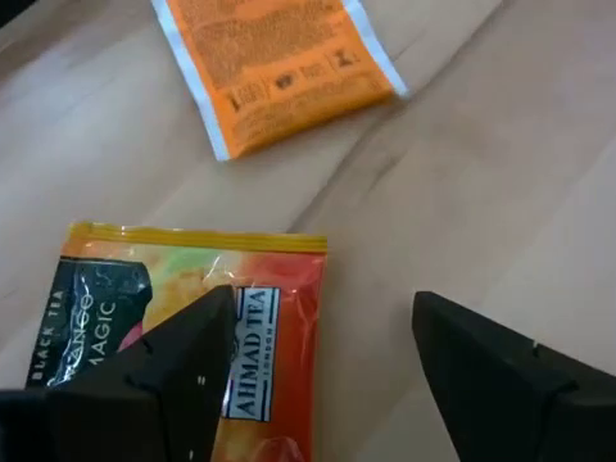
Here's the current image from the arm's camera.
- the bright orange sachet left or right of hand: left
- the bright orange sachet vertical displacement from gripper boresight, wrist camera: up 0.06 m
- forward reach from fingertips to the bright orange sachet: 0.04 m
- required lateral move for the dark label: left
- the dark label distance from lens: 0.11 m
